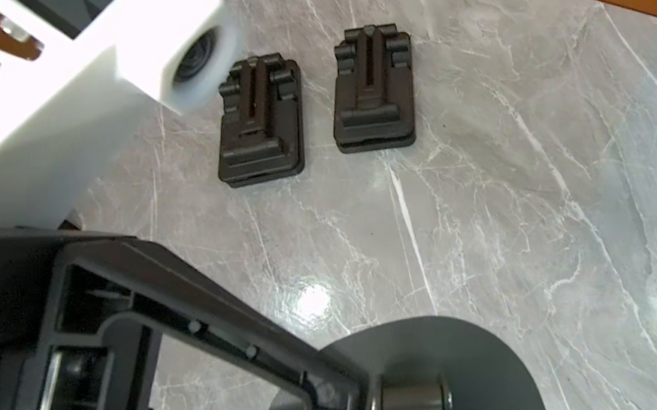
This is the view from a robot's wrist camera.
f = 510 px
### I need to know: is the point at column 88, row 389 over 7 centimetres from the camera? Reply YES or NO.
YES

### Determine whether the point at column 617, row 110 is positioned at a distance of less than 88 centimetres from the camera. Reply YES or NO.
YES

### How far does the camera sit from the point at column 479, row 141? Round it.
About 42 centimetres

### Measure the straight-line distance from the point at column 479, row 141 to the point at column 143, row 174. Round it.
About 31 centimetres

